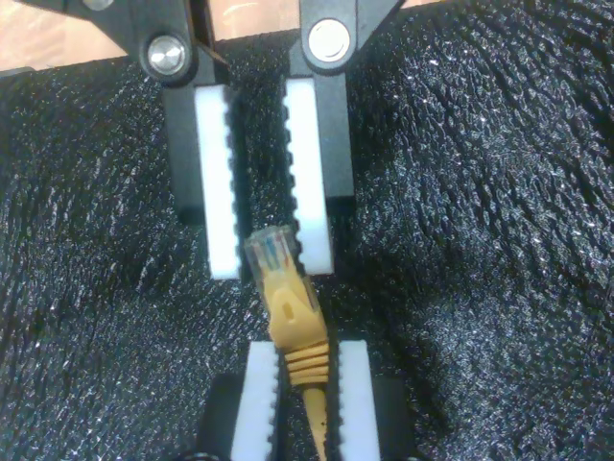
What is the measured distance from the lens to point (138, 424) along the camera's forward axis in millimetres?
217

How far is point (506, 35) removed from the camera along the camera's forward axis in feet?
1.368

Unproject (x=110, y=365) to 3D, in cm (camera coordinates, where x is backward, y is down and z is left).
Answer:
(-40.7, 9.5, 14.0)

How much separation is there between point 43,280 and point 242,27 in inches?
12.02

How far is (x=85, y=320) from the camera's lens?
0.417 meters

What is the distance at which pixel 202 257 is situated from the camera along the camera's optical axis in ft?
1.348

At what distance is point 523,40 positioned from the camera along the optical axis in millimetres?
414

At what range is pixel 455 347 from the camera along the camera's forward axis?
0.376 m

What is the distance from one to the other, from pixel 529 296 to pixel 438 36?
0.194 metres

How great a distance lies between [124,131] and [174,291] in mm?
129

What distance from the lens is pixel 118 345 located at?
16.10 inches

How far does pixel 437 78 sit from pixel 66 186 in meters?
0.283

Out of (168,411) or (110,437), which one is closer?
(110,437)

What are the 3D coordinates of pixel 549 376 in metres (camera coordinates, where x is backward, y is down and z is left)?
(-0.364, 0.092, -0.145)

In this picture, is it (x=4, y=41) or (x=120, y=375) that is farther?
(x=4, y=41)

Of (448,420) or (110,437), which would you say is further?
(448,420)

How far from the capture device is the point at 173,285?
0.411m
